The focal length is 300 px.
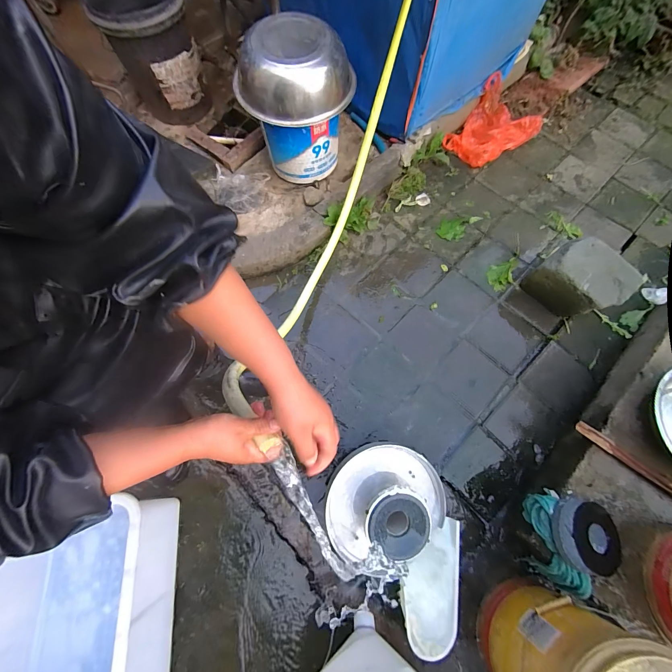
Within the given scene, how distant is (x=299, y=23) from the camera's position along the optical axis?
30.47 inches

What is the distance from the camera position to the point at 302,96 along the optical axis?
2.681ft

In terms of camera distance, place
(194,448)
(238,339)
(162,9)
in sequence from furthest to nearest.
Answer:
(162,9) → (194,448) → (238,339)

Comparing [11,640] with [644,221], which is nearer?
[11,640]

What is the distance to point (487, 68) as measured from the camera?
3.756 feet

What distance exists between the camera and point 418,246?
107.2 centimetres

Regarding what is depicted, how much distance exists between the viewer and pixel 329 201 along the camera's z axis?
101.6 cm

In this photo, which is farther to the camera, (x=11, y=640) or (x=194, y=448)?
(x=11, y=640)

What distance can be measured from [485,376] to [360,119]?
103.5 cm

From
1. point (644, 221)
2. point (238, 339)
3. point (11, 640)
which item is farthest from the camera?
point (644, 221)

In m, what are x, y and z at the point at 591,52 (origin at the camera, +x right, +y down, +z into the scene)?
(1.127, -1.251, 1.333)

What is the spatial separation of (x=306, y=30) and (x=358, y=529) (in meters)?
1.269

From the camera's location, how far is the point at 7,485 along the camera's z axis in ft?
0.801

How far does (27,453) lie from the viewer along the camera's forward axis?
25.8cm

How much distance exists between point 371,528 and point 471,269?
83.9cm

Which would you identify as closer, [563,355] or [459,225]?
[563,355]

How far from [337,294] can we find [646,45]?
1764 millimetres

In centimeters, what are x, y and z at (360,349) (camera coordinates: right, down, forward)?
(7.9, 4.4, 96.6)

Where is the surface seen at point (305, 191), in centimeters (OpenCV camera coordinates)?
(-10.8, -51.2, 107.3)

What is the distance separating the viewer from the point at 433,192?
1.129m

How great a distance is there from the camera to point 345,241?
105.8 cm

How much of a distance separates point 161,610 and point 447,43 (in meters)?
1.658

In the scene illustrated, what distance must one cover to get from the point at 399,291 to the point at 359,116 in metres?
0.700
